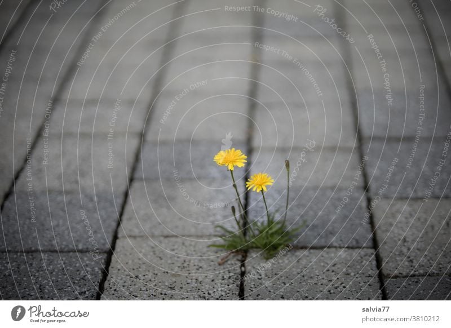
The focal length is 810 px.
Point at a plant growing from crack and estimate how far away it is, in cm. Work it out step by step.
Location: (255, 229)
Opposite edges: (237, 149), (265, 257)
Apparent span = √((265 − 237)² + (257 − 149)²) = 112 px
Real span ≈ 12.2 cm
Distance from the camera = focal length × real span / apparent span = 810 × 12.2 / 112 = 88.2 cm
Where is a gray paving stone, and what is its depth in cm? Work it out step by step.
Location: (169, 271)
Opposite edges: (110, 268), (238, 274)
Apparent span = √((238 − 110)² + (274 − 268)²) = 128 px
Real span ≈ 13.7 cm
Distance from the camera = focal length × real span / apparent span = 810 × 13.7 / 128 = 86.7 cm
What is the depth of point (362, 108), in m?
1.091
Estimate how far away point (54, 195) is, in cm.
97.2
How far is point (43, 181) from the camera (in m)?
0.992
